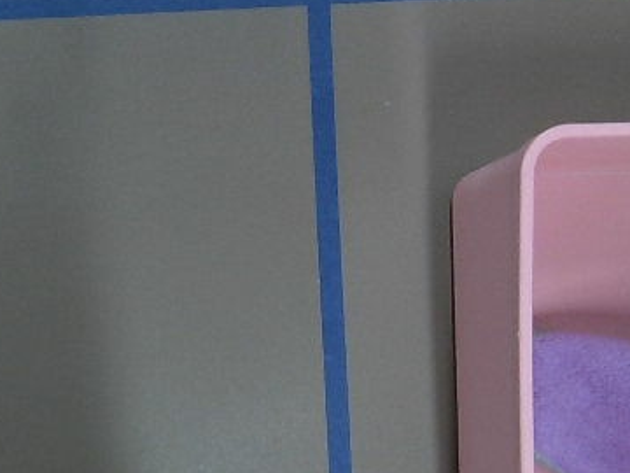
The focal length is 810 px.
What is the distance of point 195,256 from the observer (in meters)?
0.347

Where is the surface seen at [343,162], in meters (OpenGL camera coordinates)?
(0.012, 0.032, -0.355)

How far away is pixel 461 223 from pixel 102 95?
0.527 ft

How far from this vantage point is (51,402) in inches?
13.40

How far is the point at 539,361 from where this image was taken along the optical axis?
346 mm

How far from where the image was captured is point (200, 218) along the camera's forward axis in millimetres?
347

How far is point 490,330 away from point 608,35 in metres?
0.153

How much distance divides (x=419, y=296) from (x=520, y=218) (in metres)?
0.106

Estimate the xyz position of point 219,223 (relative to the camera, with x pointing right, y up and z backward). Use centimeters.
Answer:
(-4.1, 0.6, -34.8)

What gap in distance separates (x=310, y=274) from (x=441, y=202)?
6.5 cm

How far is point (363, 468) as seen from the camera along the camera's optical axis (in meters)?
0.359

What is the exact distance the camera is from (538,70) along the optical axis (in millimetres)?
366

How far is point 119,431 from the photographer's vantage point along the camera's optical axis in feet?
1.130

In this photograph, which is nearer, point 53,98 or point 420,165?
point 53,98

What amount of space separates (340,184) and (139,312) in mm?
104

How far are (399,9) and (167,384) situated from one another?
19.1 cm

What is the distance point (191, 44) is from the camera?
34.5 centimetres

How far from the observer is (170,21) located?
34.4 cm

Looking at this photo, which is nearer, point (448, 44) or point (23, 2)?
point (23, 2)

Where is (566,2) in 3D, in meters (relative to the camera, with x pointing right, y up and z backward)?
(0.108, 0.101, -0.367)

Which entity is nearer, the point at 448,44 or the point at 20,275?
the point at 20,275
